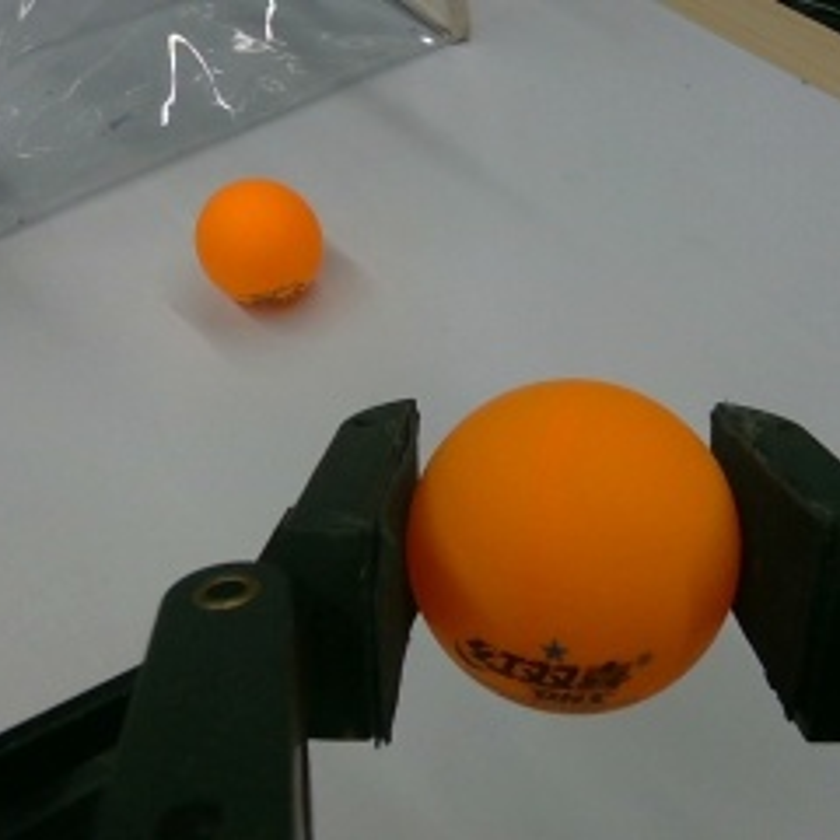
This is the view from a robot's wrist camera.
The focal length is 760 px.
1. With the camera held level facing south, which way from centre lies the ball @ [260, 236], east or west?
east
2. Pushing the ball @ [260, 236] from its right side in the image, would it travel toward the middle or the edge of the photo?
the edge
